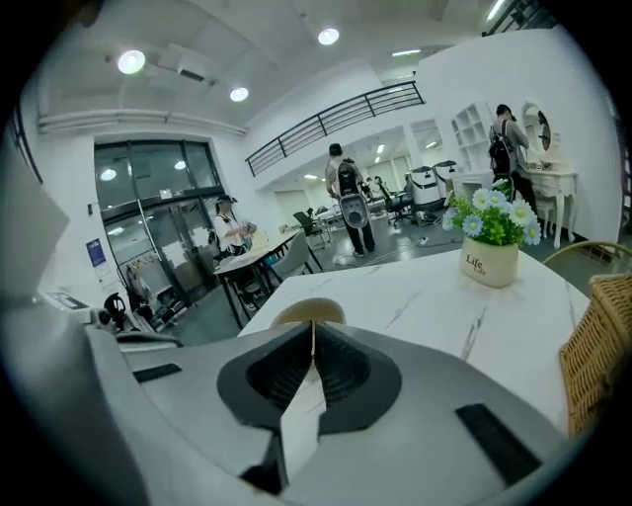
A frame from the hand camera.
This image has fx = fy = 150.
Operator: i need the depth for the point at (273, 182)
(in feet)
Robot: 16.3
Operator: i need the depth for the point at (280, 169)
(in feet)
Robot: 15.0
Operator: i need the depth for the point at (281, 162)
(in feet)
Robot: 14.7
Operator: i need the depth for the point at (378, 129)
(in feet)
Robot: 10.5
Operator: i need the depth for the point at (211, 274)
(in feet)
Robot: 10.6
